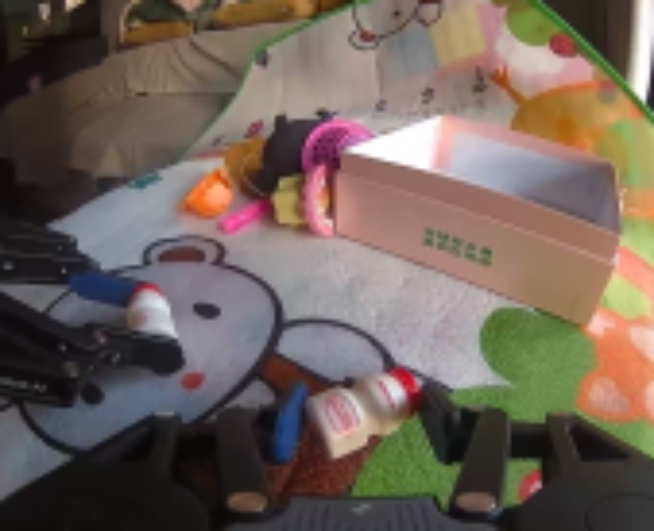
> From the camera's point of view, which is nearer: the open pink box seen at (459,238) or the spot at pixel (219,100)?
The open pink box seen at (459,238) is closer.
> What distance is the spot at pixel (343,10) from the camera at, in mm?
I'd estimate 694 mm.
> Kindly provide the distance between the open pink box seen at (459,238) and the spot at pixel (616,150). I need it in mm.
About 366 mm.
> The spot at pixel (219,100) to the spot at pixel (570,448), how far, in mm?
Around 1429 mm.
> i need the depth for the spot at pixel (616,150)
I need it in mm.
394 mm.
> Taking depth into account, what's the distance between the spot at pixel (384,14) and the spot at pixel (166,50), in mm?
1400 mm or so.
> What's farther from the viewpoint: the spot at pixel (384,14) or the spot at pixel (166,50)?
Probably the spot at pixel (166,50).
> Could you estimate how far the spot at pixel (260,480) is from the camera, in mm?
It's 61 mm away.
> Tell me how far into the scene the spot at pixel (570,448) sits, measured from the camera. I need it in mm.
I'd say 63 mm.
